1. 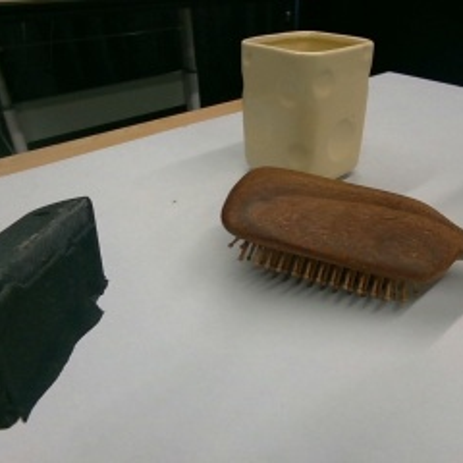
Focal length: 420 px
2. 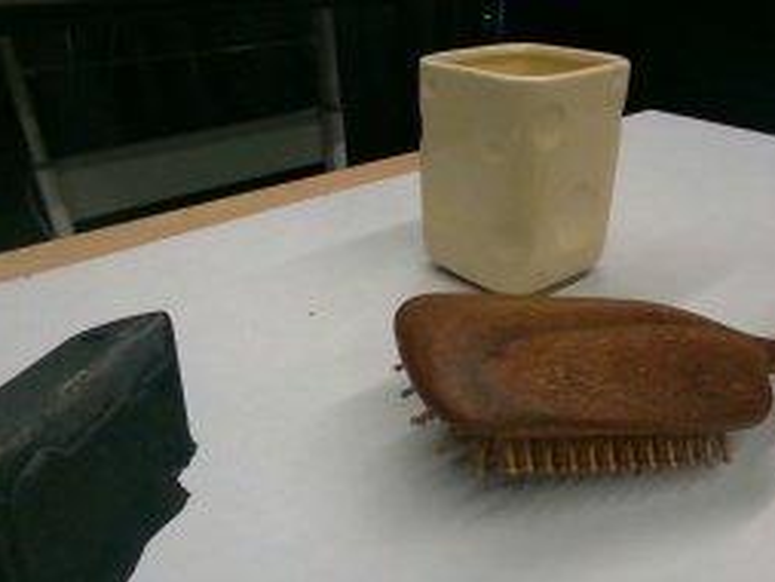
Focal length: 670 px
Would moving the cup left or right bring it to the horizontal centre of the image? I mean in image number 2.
Left

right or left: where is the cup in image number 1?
Right

